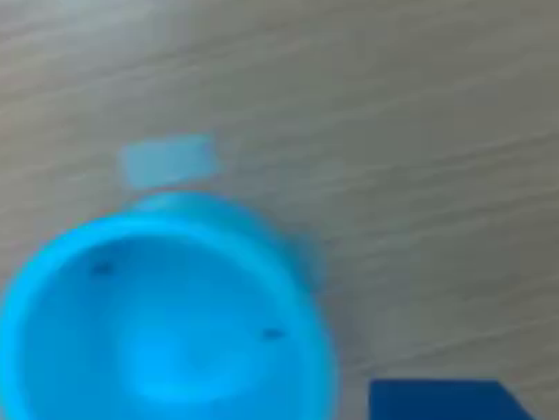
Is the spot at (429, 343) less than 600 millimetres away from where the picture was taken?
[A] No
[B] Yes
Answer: [B] Yes
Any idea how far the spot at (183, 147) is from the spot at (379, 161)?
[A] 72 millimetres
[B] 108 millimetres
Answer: [A] 72 millimetres
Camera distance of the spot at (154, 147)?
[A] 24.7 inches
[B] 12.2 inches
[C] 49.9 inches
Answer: [B] 12.2 inches
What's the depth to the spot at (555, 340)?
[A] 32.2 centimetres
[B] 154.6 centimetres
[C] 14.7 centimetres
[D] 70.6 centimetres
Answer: [A] 32.2 centimetres
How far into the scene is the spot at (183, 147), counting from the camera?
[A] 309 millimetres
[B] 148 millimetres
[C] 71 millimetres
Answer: [A] 309 millimetres
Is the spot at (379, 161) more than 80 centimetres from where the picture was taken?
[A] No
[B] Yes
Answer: [A] No
